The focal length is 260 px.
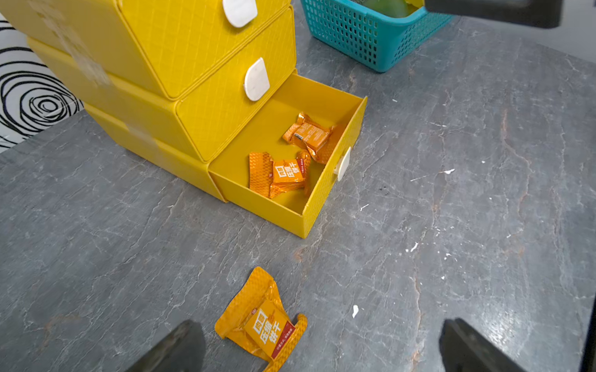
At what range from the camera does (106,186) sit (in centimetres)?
36.9

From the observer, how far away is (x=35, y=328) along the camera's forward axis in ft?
0.925

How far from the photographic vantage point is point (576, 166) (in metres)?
0.328

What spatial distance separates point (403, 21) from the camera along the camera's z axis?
0.350 meters

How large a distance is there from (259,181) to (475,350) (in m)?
0.289

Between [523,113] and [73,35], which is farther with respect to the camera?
[523,113]

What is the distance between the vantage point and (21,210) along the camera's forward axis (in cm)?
35.9

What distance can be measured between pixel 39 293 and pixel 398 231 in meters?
0.402

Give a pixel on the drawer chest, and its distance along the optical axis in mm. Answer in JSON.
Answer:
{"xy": [178, 34], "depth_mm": 191}

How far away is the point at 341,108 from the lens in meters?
0.368

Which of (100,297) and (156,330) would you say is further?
(100,297)

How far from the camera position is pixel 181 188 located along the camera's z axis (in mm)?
358

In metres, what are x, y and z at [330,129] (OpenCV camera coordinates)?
(0.049, -0.078, 0.373)

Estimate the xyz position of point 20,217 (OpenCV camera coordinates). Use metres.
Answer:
(-0.345, 0.036, 0.354)

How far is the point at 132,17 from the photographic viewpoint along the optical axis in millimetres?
163

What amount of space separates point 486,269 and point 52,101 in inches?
26.23

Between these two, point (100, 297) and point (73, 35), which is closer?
point (73, 35)

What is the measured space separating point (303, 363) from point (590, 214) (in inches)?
15.22
